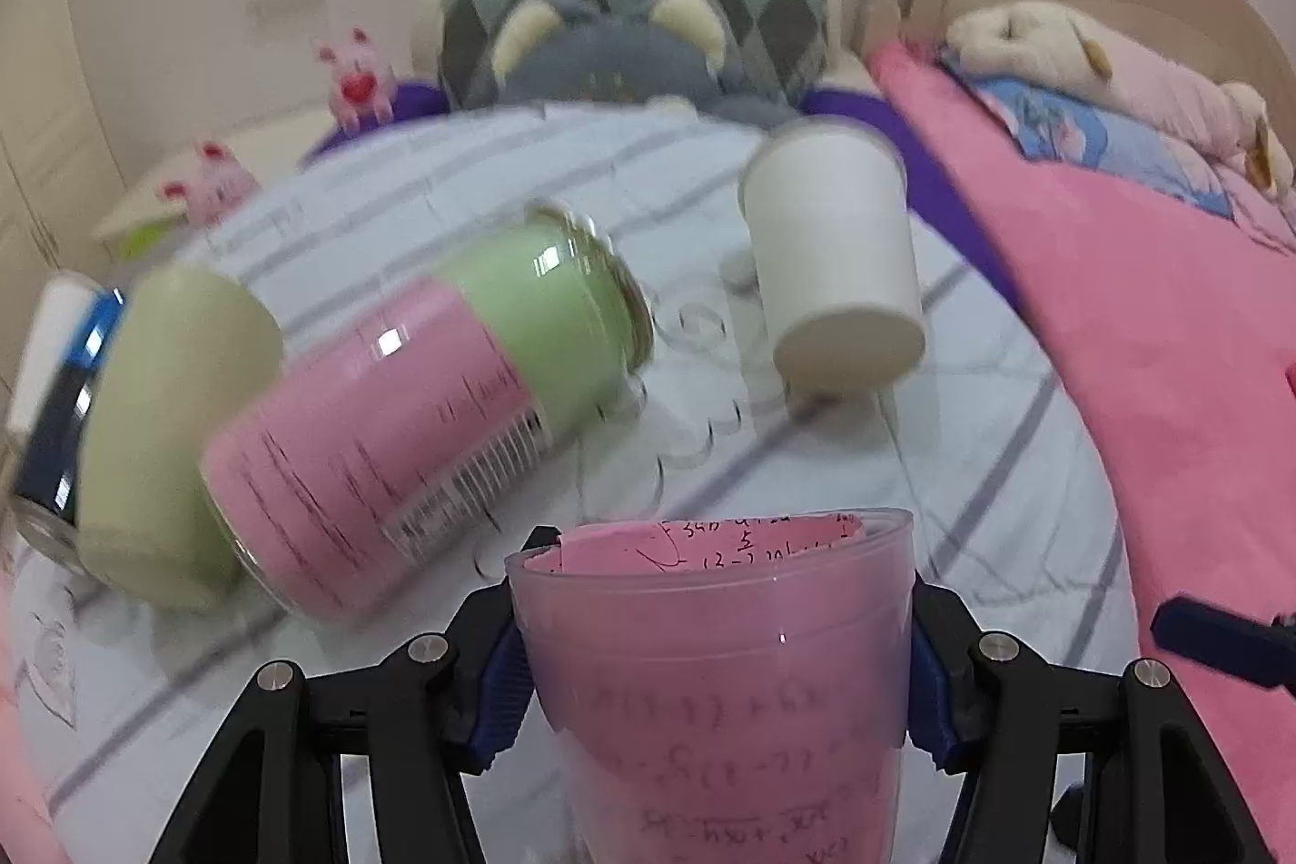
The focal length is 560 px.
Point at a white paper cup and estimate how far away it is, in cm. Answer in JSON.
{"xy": [835, 268], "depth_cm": 16.7}
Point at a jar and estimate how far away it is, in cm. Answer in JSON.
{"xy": [431, 413], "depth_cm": 12.2}
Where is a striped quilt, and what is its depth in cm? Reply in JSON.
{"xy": [994, 504], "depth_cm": 17.0}
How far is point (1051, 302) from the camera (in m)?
0.493
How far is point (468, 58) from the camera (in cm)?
74.9
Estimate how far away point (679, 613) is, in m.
0.061
